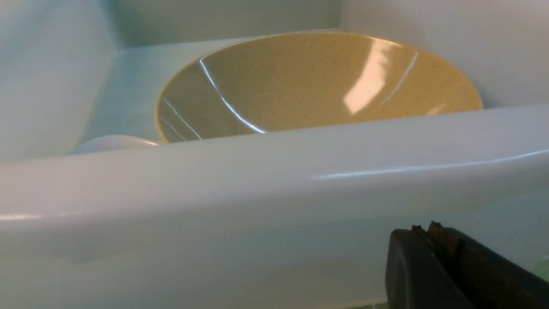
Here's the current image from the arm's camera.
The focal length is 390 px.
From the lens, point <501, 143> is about 13.4cm away.
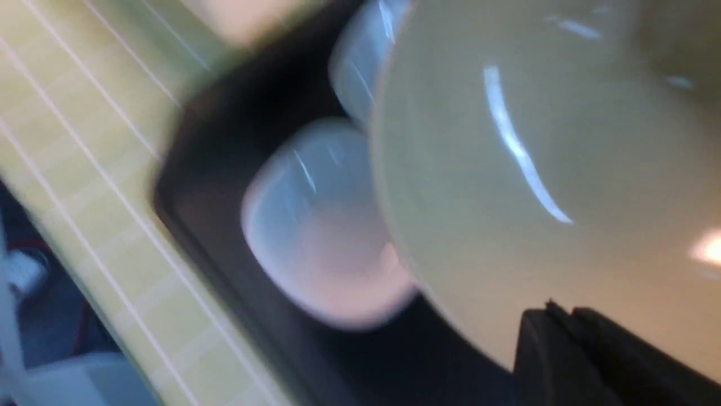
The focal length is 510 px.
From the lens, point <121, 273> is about 38.0cm away.
